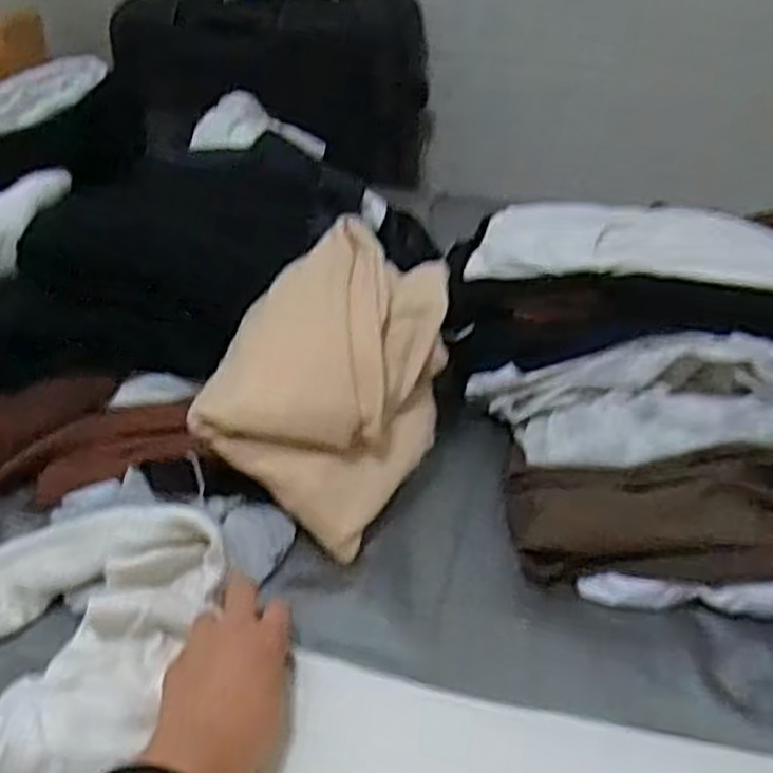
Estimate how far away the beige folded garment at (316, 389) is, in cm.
65.4
